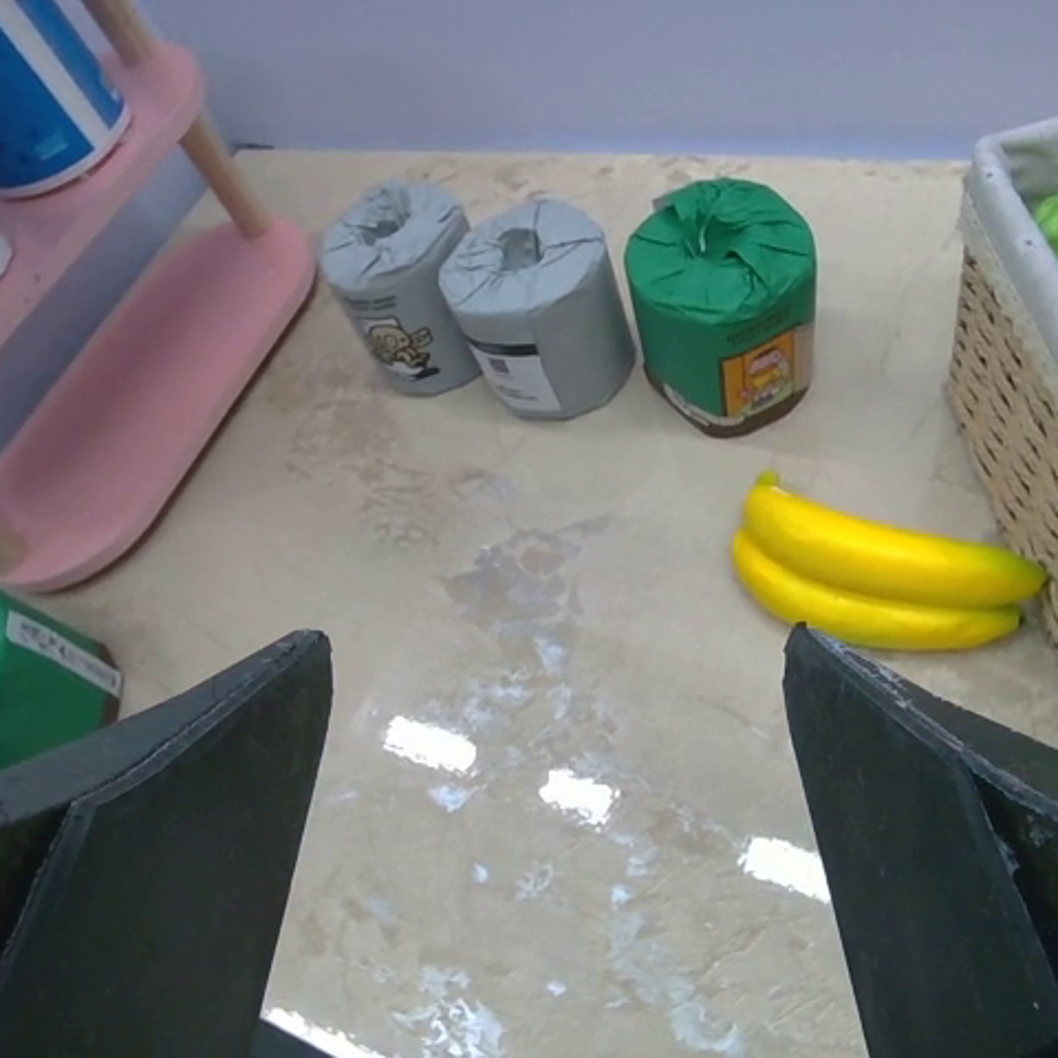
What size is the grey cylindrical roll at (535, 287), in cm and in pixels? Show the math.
Real size: about 14.0 cm
Endpoints: (499, 214), (594, 406)
Size in the image = sqrt((594 - 499)^2 + (406 - 214)^2) = 214 px
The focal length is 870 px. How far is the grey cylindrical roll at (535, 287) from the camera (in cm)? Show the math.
Depth = focal length * real size / size in the image = 870 * 14.0 / 214 = 56.9 cm
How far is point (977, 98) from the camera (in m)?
0.623
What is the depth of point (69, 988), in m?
0.072
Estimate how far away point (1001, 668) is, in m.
0.451
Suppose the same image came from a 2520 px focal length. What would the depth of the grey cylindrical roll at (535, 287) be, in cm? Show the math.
Depth = focal length * real size / size in the image = 2520 * 14.0 / 214 = 164.9 cm
